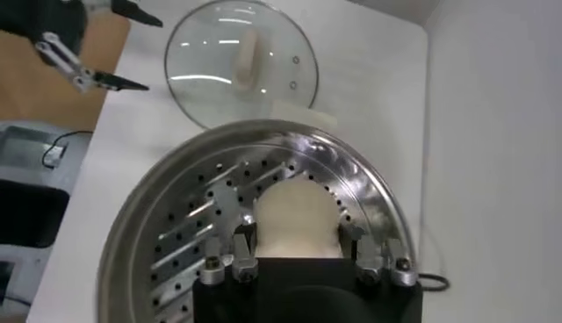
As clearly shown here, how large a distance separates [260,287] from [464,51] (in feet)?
1.957

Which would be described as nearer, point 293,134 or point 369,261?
point 369,261

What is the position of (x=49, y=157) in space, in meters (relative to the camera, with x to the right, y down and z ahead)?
(-0.740, -0.016, 0.899)

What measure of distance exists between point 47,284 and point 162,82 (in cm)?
35.0

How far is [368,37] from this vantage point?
607mm

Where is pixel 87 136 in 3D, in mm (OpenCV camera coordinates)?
(-642, -86, 930)

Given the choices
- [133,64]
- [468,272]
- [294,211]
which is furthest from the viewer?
[133,64]

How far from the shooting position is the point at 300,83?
21.41 inches

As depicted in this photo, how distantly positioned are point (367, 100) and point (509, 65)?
0.227 m

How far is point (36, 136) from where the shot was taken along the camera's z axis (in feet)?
2.967

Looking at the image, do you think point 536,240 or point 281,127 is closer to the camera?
point 281,127

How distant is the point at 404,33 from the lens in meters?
0.630

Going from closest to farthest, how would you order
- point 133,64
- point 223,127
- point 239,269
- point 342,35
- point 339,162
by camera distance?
1. point 239,269
2. point 223,127
3. point 339,162
4. point 133,64
5. point 342,35

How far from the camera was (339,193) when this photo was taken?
35.7cm

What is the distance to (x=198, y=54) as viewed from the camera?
519 mm

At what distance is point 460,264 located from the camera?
44.5 cm

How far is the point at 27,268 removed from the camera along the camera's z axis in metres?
0.777

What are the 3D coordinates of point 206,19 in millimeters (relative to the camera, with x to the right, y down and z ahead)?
(-145, -267, 534)

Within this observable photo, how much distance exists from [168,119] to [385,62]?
1.465 ft

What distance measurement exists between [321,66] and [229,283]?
1.649ft

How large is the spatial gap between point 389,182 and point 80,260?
52.6 cm

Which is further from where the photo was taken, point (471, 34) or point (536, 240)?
point (471, 34)

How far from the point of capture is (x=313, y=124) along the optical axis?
12.76 inches
